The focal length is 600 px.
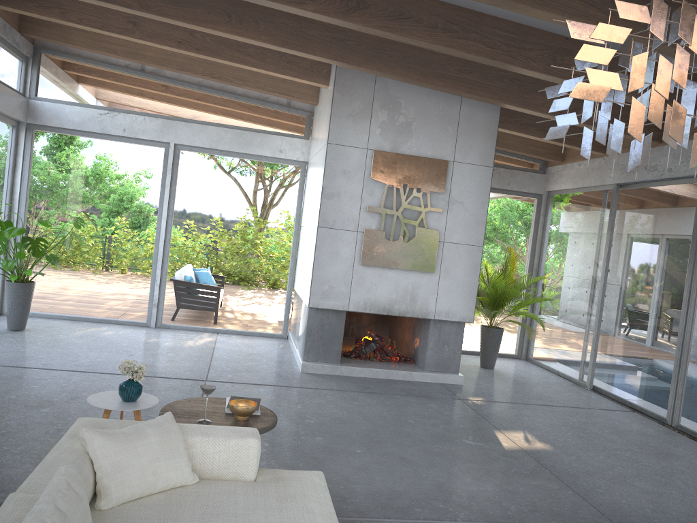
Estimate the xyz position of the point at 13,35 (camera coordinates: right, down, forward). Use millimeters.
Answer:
(-4214, -2845, 7587)

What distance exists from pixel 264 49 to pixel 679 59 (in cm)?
627

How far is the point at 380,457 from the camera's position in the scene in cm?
458

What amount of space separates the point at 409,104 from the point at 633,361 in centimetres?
411

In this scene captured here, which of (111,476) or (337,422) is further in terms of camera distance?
(337,422)

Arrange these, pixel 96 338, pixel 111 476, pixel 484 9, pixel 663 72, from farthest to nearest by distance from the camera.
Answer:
1. pixel 96 338
2. pixel 484 9
3. pixel 111 476
4. pixel 663 72

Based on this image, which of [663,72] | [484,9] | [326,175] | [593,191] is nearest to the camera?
[663,72]

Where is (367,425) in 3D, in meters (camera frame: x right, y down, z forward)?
(0.17, 1.45, 5.33)

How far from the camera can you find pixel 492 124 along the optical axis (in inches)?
287

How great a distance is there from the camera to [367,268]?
7.13 m

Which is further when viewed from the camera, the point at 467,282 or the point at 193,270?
the point at 193,270

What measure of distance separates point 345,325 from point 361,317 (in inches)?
10.6

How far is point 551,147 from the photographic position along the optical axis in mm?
9103

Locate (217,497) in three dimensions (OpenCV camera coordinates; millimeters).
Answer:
(-631, 1135, 2905)

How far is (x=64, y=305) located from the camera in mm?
8605

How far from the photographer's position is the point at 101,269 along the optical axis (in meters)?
8.66

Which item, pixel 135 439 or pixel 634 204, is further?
pixel 634 204

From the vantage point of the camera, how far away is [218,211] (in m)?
8.89

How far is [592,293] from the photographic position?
8174mm

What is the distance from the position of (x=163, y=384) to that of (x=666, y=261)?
5697 mm

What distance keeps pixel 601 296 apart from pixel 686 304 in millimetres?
1440

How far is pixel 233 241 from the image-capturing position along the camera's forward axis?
8.95 metres

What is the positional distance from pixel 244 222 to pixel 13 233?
3.11 metres
